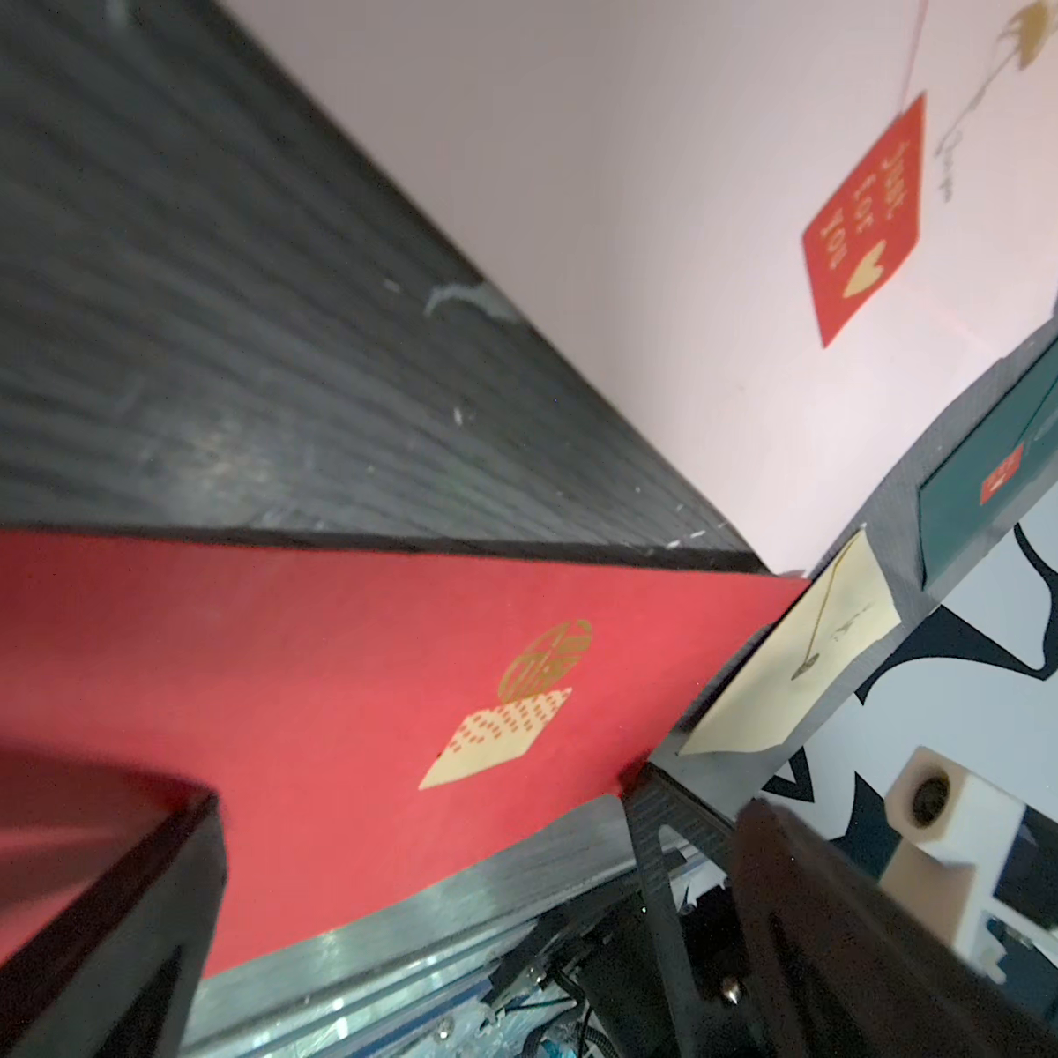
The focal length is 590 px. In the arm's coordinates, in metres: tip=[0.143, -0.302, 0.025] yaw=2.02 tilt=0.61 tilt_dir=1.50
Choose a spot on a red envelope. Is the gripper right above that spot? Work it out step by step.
Red envelope: at (34, 674)
Going straight down, the gripper lands at: (399, 728)
Gap right in the image ≈ -0.039 m
Gap up in the image ≈ 0.046 m
Image right, in the arm's axes = (cos(yaw), sin(yaw)) = (cos(2.02), sin(2.02)) = (-0.434, 0.901)
Image up, in the arm's axes = (-sin(yaw), cos(yaw)) = (-0.901, -0.434)
Move = gap right × image right + gap up × image up = -0.039 × (-0.434, 0.901) + 0.046 × (-0.901, -0.434) = (-0.025, -0.055) m
Target = tip + move = (0.143, -0.302) + (-0.025, -0.055) = (0.118, -0.357) m
Length of the move = √((-0.025)² + (-0.055)²) = 0.060 m
Lined up (within 0.02 m)? 0.060 ≥ 0.02, so no
